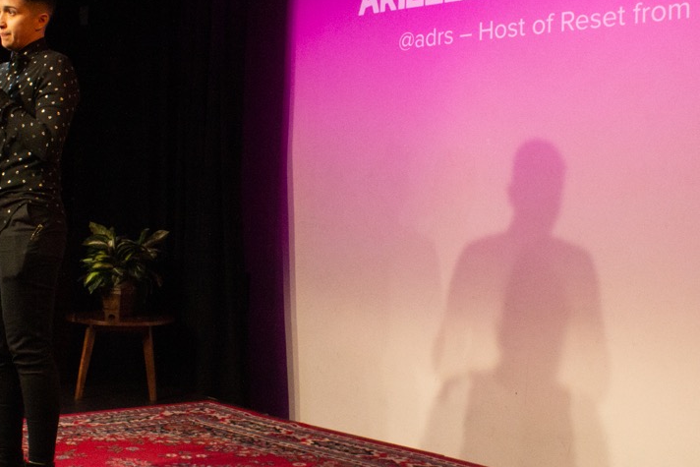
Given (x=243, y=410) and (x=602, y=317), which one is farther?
(x=243, y=410)

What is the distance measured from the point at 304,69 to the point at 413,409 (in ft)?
5.29

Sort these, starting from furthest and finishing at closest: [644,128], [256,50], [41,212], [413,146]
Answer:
[256,50] > [413,146] > [644,128] > [41,212]

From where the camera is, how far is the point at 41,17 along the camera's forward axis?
9.96 feet

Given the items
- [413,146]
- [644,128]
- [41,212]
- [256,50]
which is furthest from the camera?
[256,50]

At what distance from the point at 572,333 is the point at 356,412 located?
1.17 meters

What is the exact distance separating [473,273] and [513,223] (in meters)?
0.27

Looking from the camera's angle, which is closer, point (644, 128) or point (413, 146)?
point (644, 128)

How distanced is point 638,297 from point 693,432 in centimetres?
47

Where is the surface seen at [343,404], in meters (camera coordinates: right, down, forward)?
(-0.03, 0.74, 4.67)

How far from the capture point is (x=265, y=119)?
508 centimetres

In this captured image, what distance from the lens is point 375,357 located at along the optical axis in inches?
178

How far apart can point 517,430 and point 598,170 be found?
99 cm

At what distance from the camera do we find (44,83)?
2939 mm

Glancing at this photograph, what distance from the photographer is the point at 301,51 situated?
488 cm

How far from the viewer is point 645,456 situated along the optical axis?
364 centimetres

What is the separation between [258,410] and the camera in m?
5.06

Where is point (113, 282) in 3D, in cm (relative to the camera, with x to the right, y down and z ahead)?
(-108, 23, 485)

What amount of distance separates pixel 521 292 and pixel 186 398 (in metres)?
1.85

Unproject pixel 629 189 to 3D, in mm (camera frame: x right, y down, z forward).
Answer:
(946, -151, 3681)

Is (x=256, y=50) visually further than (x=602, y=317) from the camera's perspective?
Yes

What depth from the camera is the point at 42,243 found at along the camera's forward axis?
290cm

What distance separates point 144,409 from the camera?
468 cm
